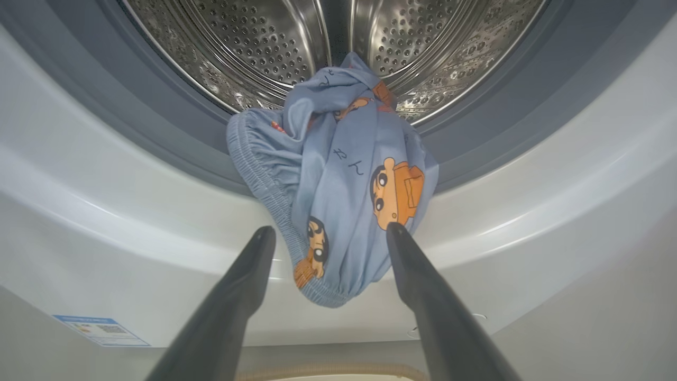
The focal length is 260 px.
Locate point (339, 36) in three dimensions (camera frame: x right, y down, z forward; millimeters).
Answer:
(2, -278, 419)

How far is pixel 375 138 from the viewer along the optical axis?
180 mm

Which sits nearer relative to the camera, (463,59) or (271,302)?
(271,302)

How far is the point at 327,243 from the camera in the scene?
5.87 inches

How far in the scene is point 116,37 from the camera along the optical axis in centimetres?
14.0

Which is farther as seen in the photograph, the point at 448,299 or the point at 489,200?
the point at 489,200

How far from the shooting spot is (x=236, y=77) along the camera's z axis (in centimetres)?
43.9

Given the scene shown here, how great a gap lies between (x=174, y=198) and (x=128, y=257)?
0.062m

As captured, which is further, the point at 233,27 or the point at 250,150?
the point at 233,27

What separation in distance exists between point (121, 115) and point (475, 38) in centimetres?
47.2

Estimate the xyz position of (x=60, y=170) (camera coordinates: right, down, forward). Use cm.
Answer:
(-17.1, -2.2, 15.0)

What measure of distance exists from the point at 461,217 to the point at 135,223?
25.0 centimetres

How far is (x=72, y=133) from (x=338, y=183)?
151mm

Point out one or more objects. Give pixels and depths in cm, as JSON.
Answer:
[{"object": "grey rubber seal", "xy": [131, 116], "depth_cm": 13.4}, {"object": "perforated steel drum", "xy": [237, 43], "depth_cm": 42.4}]

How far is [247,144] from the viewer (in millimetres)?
153

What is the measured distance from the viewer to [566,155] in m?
0.175

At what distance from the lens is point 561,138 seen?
6.52 inches

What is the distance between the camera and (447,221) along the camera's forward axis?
0.708 ft
